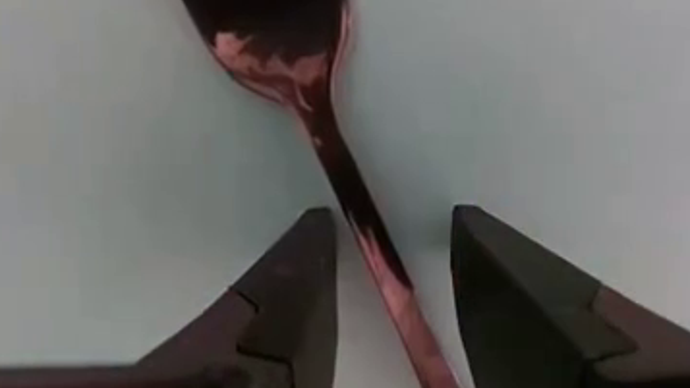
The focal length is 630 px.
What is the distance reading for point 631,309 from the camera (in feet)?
0.235

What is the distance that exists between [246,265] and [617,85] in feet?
0.235

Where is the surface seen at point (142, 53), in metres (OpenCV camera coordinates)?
(-0.032, -0.022, 0.097)

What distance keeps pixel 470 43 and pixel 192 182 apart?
0.171 ft

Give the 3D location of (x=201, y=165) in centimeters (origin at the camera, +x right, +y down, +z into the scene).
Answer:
(-2.4, -0.5, 10.4)

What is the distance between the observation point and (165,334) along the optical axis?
0.372ft

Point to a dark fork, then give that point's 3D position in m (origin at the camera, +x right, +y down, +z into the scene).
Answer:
(296, 45), at (-0.008, -0.023, 0.096)

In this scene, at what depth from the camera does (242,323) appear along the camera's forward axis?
0.067 meters

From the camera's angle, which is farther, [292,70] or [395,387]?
[395,387]

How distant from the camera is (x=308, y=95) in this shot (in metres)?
0.099

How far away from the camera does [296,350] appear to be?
0.066 meters

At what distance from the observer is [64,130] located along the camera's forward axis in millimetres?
100

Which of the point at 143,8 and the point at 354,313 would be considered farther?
the point at 354,313

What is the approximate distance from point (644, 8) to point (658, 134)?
0.023 m

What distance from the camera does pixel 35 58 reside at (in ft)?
0.314

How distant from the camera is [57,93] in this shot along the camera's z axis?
9.8 cm

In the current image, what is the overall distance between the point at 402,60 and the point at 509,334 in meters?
0.047
